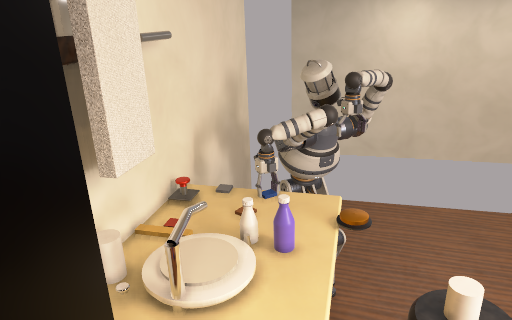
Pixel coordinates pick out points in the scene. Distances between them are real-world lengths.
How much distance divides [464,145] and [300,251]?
365.4 cm

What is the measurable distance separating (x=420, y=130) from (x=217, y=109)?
2.930 metres

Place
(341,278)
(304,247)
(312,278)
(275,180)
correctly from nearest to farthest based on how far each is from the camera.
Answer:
1. (312,278)
2. (304,247)
3. (275,180)
4. (341,278)

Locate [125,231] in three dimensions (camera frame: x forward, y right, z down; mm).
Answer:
(1290, -438, 240)

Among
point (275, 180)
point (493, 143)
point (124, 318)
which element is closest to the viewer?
point (124, 318)

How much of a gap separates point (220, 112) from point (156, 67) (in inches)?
28.48

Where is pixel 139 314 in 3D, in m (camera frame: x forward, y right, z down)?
(0.963, -0.292, 0.387)

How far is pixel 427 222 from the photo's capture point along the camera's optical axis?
3007 millimetres

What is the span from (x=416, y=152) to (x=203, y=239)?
3697 millimetres

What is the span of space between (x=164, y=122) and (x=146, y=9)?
0.414 metres

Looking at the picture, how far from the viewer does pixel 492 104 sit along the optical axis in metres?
3.942

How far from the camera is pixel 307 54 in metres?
4.231

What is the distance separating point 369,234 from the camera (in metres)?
2.872

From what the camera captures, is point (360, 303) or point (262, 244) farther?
point (360, 303)

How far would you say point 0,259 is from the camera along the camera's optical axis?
0.544m

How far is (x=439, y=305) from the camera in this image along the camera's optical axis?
1431 mm

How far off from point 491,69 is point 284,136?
334.8 centimetres

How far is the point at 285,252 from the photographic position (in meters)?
1.187

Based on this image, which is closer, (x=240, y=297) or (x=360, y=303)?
(x=240, y=297)

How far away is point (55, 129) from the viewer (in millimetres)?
630

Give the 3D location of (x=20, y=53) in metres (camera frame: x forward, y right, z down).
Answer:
(0.557, -0.341, -0.154)

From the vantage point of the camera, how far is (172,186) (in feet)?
5.277

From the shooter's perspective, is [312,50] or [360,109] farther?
[312,50]
